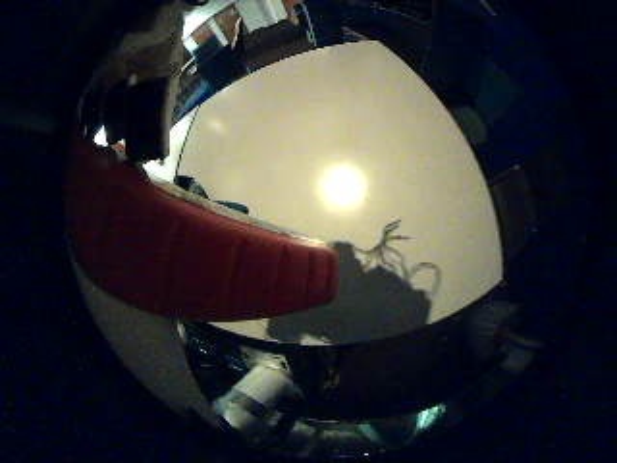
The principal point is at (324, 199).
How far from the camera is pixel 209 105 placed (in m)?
0.457

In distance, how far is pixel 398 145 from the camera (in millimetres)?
256

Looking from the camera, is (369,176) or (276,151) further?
(276,151)

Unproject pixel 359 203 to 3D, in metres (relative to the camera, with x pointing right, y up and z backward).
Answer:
(0.051, -0.016, -0.236)

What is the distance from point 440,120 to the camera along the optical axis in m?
0.259

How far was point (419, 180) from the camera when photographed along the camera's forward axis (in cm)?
23.0

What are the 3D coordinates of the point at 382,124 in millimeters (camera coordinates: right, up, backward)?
(113, 145, -275)

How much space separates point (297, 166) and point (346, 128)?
0.418ft

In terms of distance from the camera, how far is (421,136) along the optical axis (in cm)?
25.4

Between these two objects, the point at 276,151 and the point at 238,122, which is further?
the point at 238,122

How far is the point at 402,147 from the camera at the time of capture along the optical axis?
0.253m

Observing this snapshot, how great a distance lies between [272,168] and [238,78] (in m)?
1.934

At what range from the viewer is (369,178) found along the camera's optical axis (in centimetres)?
24.6

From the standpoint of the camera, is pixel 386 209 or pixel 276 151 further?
pixel 276 151

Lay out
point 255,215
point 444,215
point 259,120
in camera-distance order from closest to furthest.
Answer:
point 444,215 < point 255,215 < point 259,120

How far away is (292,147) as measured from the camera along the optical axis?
0.292 metres

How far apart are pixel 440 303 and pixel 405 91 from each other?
471 millimetres

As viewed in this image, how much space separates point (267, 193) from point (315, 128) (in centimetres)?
17.1

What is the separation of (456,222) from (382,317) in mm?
200

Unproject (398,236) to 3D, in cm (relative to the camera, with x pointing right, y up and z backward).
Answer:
(11.0, -6.7, -21.1)

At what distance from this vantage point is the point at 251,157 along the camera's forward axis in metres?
0.305

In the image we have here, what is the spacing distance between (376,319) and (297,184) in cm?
26.9

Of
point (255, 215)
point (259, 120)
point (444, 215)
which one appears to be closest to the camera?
point (444, 215)
